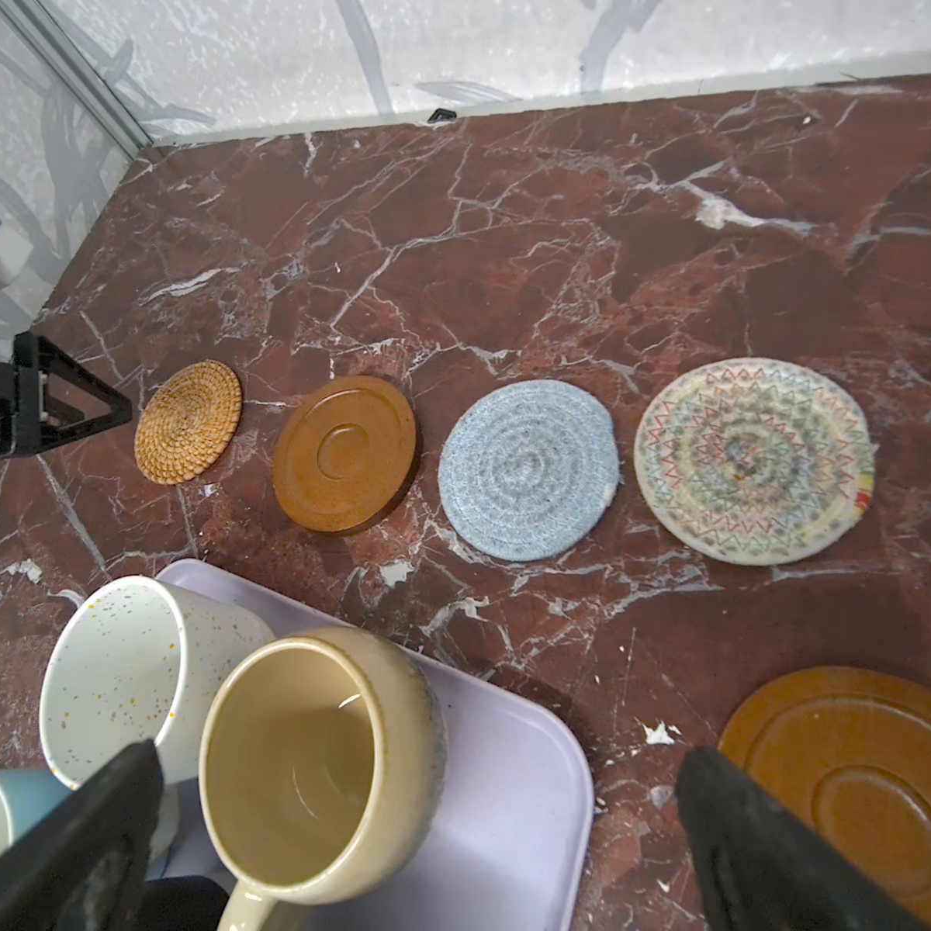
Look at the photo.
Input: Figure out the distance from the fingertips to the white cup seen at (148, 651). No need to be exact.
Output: around 27cm
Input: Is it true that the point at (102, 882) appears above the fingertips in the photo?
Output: no
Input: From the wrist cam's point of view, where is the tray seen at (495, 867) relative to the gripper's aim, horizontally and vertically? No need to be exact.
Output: 4cm to the right; 18cm down
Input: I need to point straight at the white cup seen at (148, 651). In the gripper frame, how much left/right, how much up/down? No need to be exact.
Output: 15cm to the left; 14cm down
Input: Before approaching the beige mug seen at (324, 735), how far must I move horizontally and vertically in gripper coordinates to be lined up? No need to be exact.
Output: 4cm to the left; 15cm down
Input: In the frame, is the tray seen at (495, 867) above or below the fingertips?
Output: below
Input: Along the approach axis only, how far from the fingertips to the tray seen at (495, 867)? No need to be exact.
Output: around 8cm
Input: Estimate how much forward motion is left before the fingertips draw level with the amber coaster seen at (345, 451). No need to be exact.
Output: around 27cm
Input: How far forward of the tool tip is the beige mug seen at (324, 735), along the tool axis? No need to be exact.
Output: around 12cm
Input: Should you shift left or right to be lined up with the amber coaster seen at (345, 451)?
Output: left
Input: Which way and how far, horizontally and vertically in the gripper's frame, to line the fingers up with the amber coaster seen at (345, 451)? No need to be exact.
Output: 4cm to the left; 6cm down
